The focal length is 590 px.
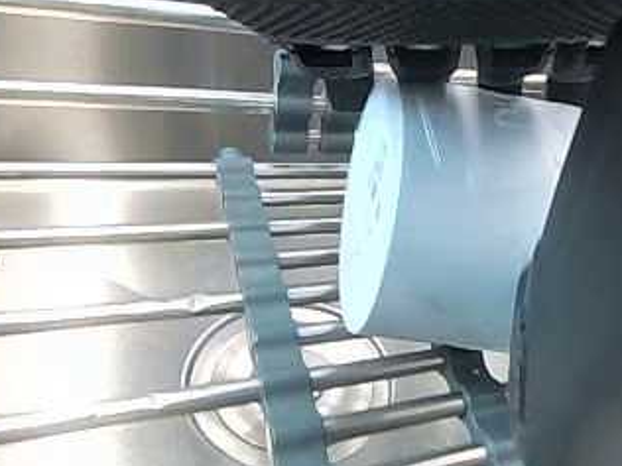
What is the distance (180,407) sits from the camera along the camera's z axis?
148mm

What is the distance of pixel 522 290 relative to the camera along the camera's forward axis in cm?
9.6

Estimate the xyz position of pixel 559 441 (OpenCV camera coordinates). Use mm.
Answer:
(33, 28, 75)

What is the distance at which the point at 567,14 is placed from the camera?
6.4cm

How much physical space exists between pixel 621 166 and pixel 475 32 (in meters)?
0.030

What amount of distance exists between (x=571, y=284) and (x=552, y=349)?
0.46 inches

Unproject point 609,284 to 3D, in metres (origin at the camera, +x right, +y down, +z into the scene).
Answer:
(0.031, 0.005, 0.057)

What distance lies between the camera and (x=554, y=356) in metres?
0.070

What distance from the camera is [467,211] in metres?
0.103

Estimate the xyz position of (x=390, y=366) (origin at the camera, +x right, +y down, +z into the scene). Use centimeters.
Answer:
(1.8, 3.0, 13.0)

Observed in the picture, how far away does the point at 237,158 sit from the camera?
0.199 metres

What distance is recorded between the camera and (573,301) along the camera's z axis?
6.3cm

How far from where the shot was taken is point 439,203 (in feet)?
0.339

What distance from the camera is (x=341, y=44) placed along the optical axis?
86 mm

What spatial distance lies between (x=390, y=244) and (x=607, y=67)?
54 mm
